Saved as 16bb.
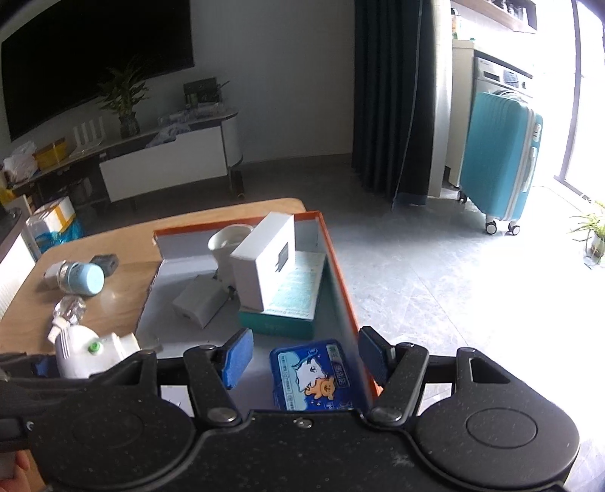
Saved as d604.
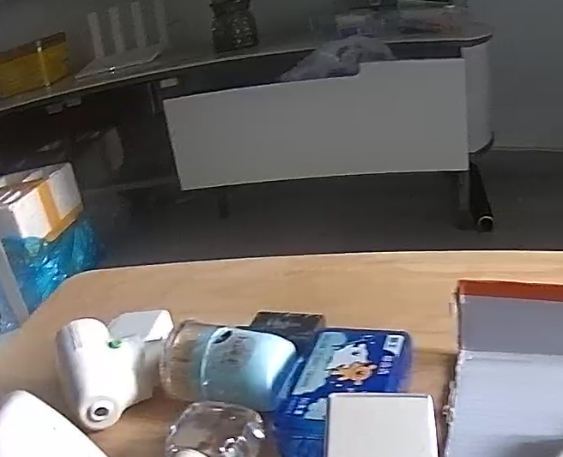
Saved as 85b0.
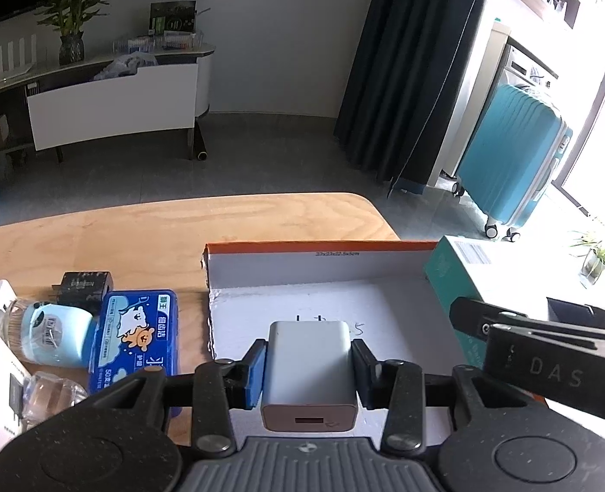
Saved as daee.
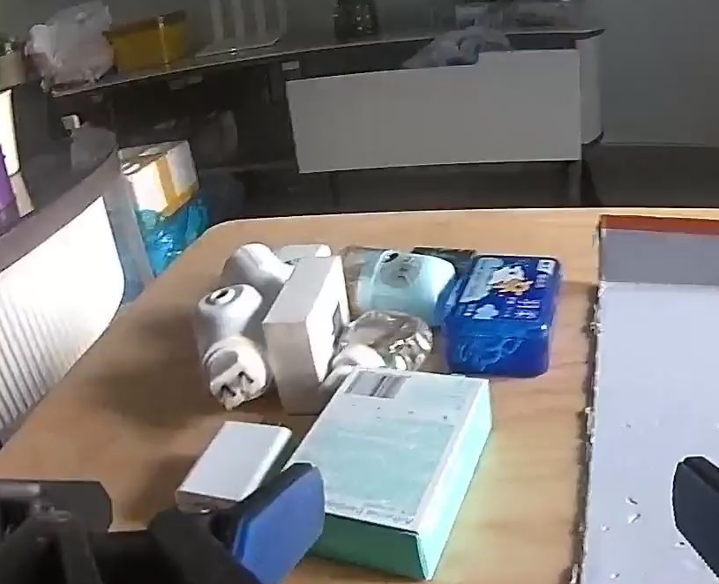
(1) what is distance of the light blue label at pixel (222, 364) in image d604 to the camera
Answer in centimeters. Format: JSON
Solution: {"result_cm": 33.7}
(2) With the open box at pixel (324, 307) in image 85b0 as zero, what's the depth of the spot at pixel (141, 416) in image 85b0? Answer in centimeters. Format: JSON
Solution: {"result_cm": -20.3}
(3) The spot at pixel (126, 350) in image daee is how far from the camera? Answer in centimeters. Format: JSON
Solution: {"result_cm": 43.9}
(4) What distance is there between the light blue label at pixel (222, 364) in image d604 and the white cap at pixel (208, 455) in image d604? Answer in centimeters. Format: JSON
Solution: {"result_cm": 5.8}
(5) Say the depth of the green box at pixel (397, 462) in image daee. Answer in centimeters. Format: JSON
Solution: {"result_cm": 25.8}
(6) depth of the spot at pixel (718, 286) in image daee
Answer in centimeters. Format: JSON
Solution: {"result_cm": 38.1}
